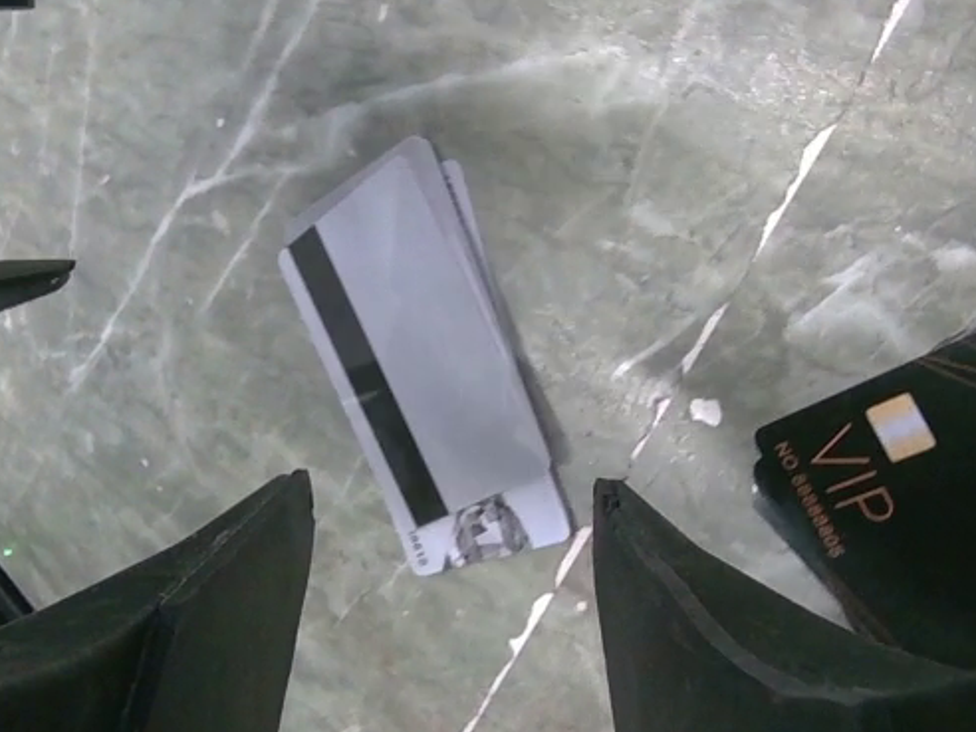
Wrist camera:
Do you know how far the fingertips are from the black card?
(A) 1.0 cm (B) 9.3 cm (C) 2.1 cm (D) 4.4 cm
B
